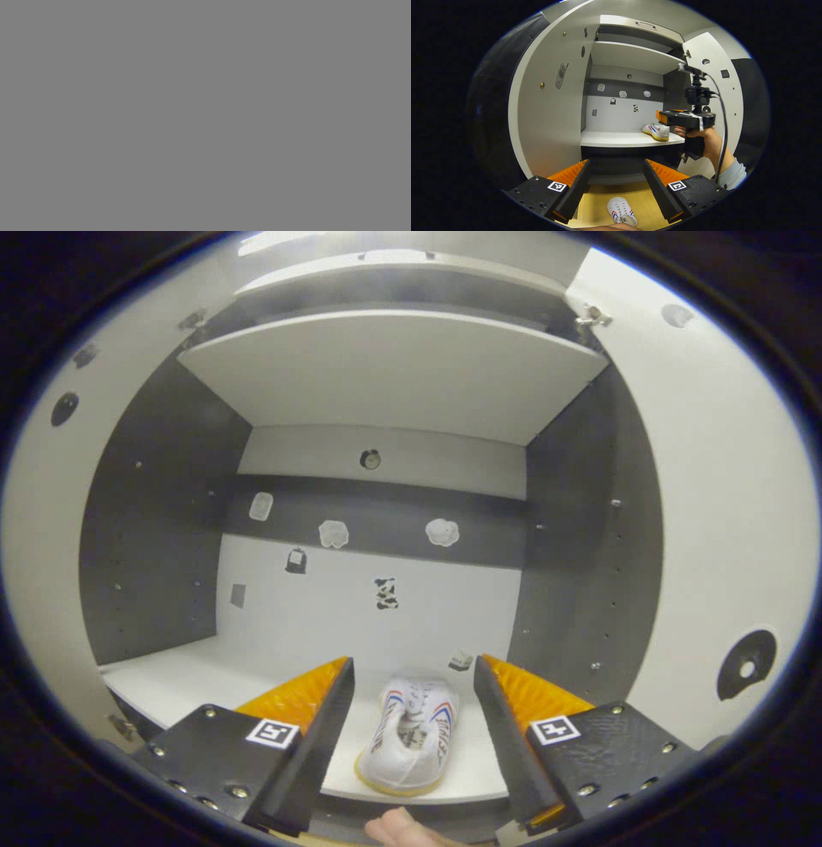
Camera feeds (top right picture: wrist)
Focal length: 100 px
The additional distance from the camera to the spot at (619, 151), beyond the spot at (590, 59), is 14.9 cm.
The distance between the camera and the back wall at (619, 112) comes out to 57.5 cm.
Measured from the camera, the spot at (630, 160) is 51.5 cm away.
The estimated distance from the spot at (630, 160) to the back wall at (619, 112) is 30.7 cm.
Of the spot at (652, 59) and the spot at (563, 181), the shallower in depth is the spot at (563, 181).
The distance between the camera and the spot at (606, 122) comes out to 57.3 cm.
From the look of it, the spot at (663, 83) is 59.1 cm from the camera.
